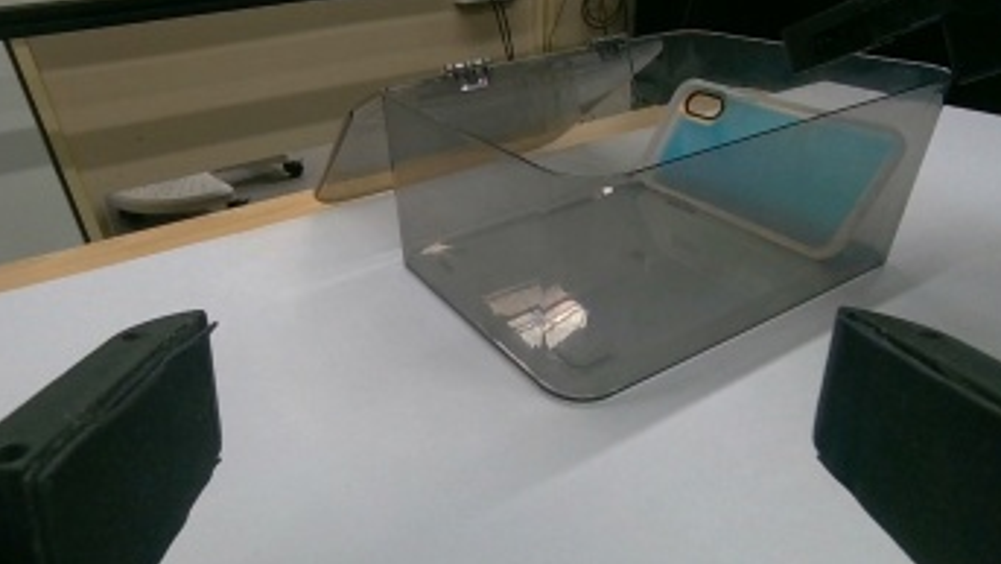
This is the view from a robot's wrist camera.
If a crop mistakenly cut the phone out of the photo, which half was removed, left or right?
Right
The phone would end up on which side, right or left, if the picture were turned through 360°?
Right
